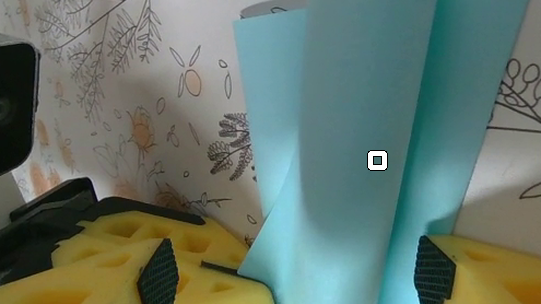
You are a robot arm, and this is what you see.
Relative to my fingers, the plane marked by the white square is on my right.
